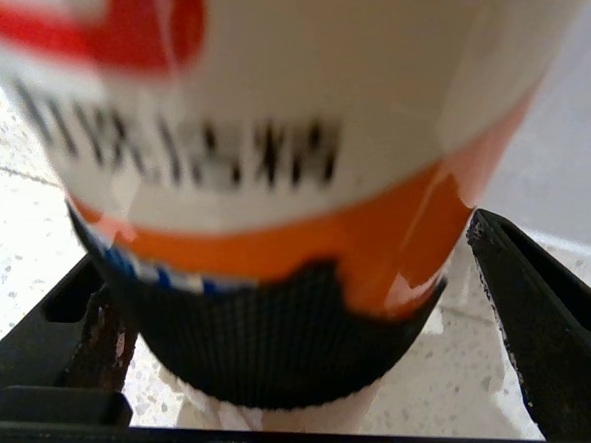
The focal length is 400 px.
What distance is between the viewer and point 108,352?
0.284 feet

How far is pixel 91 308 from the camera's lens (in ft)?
0.273

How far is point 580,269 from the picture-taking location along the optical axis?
0.151m

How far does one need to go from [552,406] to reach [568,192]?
8.6cm

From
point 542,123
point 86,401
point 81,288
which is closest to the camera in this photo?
point 86,401

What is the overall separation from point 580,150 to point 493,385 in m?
0.092

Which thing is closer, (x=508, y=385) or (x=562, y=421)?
(x=562, y=421)

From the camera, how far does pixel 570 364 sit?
81mm

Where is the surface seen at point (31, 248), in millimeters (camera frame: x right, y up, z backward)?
(-125, -13, -185)

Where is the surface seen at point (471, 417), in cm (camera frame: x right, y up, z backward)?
(6.5, -7.3, -14.9)

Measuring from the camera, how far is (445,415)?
150mm

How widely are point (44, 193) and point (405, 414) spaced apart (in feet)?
0.657

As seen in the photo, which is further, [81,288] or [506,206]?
[506,206]

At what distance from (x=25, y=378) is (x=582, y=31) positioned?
0.150 metres

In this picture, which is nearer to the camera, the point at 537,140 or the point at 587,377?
the point at 587,377

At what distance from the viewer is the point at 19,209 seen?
19.8cm

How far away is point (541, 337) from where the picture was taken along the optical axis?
90mm

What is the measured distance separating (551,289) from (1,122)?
0.224 metres

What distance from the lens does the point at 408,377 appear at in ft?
0.518

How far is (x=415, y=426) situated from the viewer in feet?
0.482

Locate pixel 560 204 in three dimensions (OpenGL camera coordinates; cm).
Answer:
(9.4, 0.6, -14.5)

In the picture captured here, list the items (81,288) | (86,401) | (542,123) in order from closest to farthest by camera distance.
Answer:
(86,401) → (81,288) → (542,123)
